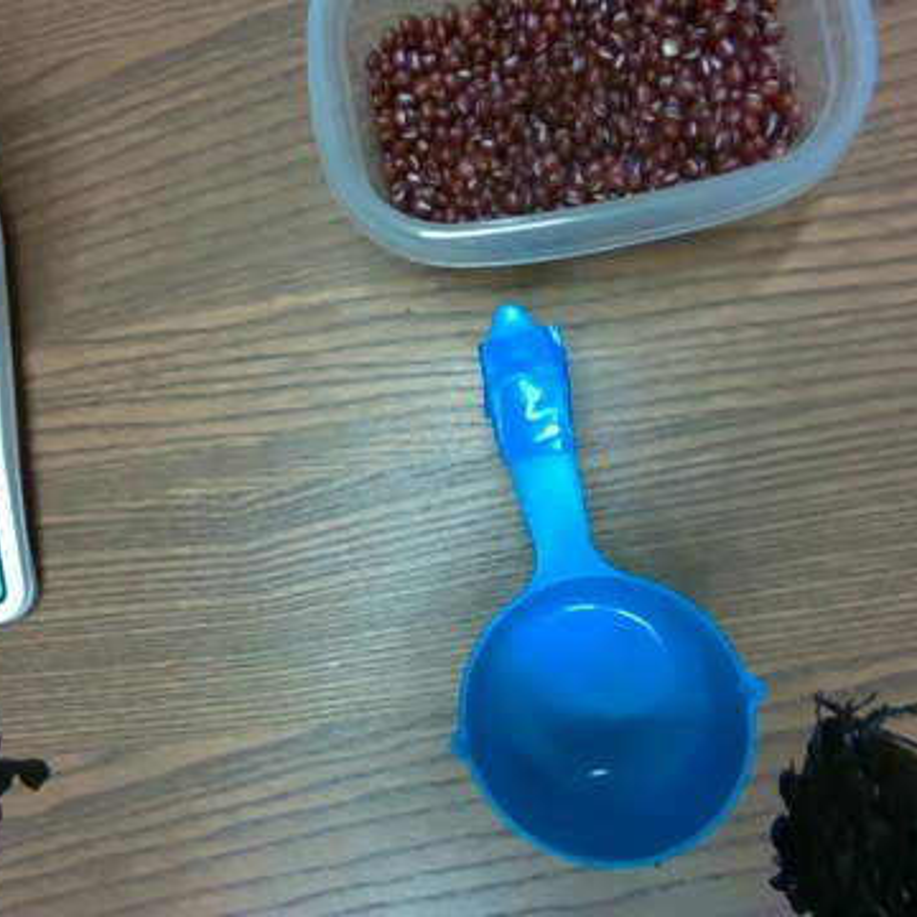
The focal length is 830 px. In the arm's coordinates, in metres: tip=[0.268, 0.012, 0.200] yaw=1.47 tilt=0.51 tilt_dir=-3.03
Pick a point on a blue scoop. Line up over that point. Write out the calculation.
Blue scoop: at (594, 722)
Going straight down, the gripper lands at: (470, 592)
Gap right in the picture ~ 0.043 m
Gap up in the picture ~ -0.041 m
Picture right, in the arm's axes = (cos(yaw), sin(yaw)) = (cos(1.47), sin(1.47)) = (0.101, 0.995)
Picture up, in the arm's axes = (-sin(yaw), cos(yaw)) = (-0.995, 0.101)
Move = gap right * picture right + gap up * picture up = 0.043 * (0.101, 0.995) + (-0.041) * (-0.995, 0.101) = (0.045, 0.039) m
New position = tip + move = (0.268, 0.012) + (0.045, 0.039) = (0.313, 0.051) m
Distance to move = sqrt(0.045**2 + 0.039**2) = 0.060 m
Lined up before the move (within 0.02 m)? 0.060 >= 0.02, so no
